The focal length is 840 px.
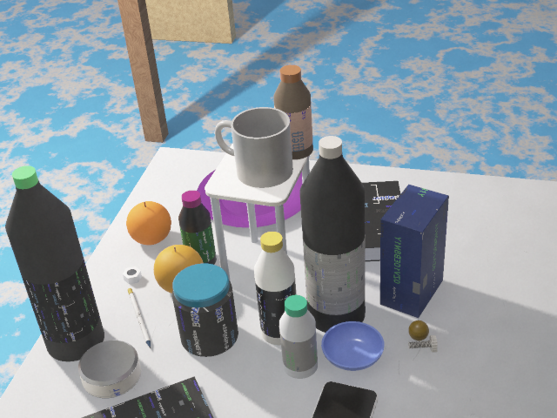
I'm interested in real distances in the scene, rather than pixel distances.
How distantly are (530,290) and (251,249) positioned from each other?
17.81 inches

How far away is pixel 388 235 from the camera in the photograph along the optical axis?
119.2 cm

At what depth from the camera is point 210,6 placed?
11.285 feet

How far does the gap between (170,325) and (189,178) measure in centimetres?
38.3

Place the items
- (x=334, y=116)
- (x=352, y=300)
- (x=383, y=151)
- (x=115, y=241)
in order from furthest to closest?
(x=334, y=116), (x=383, y=151), (x=115, y=241), (x=352, y=300)

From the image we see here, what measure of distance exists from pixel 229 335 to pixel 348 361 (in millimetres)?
175

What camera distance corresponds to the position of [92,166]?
9.399 feet

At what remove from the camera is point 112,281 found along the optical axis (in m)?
1.369

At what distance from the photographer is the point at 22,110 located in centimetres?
320.4

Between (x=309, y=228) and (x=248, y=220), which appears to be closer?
(x=309, y=228)

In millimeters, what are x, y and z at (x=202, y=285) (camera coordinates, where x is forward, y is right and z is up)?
(1177, -107, -107)

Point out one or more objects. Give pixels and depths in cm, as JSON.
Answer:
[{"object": "bottle", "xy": [296, 110], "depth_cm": 119.3}, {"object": "bolt", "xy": [426, 344], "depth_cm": 119.6}]

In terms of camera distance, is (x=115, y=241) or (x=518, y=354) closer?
(x=518, y=354)

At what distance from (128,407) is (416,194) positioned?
507 millimetres

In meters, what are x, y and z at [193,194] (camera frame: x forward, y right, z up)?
(1.315, -0.133, 0.023)

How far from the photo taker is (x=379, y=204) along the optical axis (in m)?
1.435

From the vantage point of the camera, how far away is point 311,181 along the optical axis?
1111 millimetres

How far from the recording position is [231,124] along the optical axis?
3.865ft
